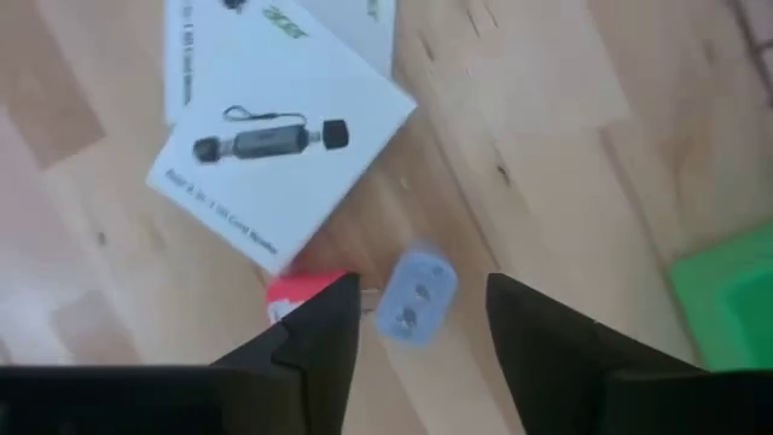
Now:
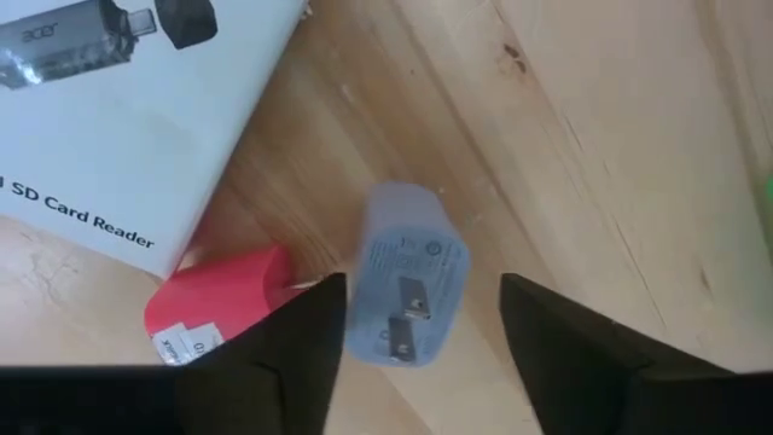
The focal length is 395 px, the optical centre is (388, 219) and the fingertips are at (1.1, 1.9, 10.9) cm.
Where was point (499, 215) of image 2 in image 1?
[485, 262]
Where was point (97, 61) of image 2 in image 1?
[287, 151]
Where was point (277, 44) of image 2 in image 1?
[375, 152]
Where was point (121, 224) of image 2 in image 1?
[264, 238]
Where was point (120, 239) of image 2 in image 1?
[260, 247]
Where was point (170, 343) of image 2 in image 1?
[276, 310]
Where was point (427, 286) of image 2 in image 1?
[430, 291]
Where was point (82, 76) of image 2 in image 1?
[277, 157]
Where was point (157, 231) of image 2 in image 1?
[283, 245]
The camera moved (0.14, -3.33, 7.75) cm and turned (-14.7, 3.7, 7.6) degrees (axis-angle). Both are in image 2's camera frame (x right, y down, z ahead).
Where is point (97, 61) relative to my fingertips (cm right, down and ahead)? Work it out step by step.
Same point in image 1: (287, 151)
Lens distortion: small
Corrected for the turn = (287, 151) rotated by (14.7, -3.7, -7.6) degrees = (234, 55)
Parallax in x = 234 - 97 = 137 px
Pixels from centre = 234 - 388 = -154 px
Depth = (focal length × move right - pixels from centre × move ahead) / parallax = (395 × 0.14 - (-154) × 7.75) / 137 = (55.3 - (-1193.5)) / 137 = 1248.8 / 137 = 9.1 cm
Right of the camera = (x - centre x) × depth / focal length = (97 - 388) × 9.1 / 395 = -6.7 cm
Down from the camera = (y - centre y) × depth / focal length = (61 - 219) × 9.1 / 395 = -3.6 cm
From the fingertips = (right, down, depth) - fingertips = (-6.7, -3.6, 9.1) - (1.1, 1.9, 10.9) = (-7.8, -5.5, -1.8) cm
Between the fingers? no
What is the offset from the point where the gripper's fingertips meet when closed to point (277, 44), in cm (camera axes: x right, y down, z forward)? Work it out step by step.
Same point in image 1: (375, 152)
Lens distortion: small
Corrected for the turn = (375, 152) rotated by (14.7, -3.7, -7.6) degrees = (331, 44)
Parallax in x = 331 - 277 = 54 px
Pixels from centre = 331 - 388 = -57 px
Depth = (focal length × move right - pixels from centre × move ahead) / parallax = (395 × 0.14 - (-57) × 7.75) / 54 = (55.3 - (-441.75)) / 54 = 497.05 / 54 = 9.2 cm
Right of the camera = (x - centre x) × depth / focal length = (277 - 388) × 9.2 / 395 = -2.6 cm
Down from the camera = (y - centre y) × depth / focal length = (44 - 219) × 9.2 / 395 = -4.1 cm
From the fingertips = (right, down, depth) - fingertips = (-2.6, -4.1, 9.2) - (1.1, 1.9, 10.9) = (-3.7, -6.0, -1.7) cm
Between the fingers? no
